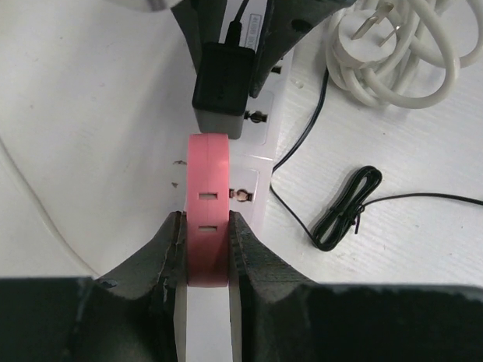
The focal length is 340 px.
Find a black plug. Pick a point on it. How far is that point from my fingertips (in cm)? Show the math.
Where the fingertips would meet: pixel (211, 220), depth ≈ 14.9 cm
Black plug: pixel (222, 89), depth ≈ 16.2 cm
Ahead = object depth - fingertip depth = 16.2 - 14.9 = 1.3 cm
Right of the fingertips ≈ 0.5 cm
Down from the fingertips ≈ -6.1 cm
Distance = √(ahead² + right² + down²) = √(1.3² + 0.5² + (-6.1)²) = 6.3 cm
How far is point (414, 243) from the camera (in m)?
0.224
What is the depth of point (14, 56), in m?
0.251
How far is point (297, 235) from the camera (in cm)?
22.9
